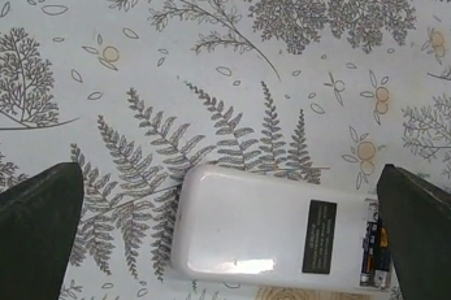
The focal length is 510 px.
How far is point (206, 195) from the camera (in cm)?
23.7
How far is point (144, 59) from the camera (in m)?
0.249
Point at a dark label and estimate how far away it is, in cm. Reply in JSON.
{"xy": [321, 212], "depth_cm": 26.2}
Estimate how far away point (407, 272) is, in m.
0.127
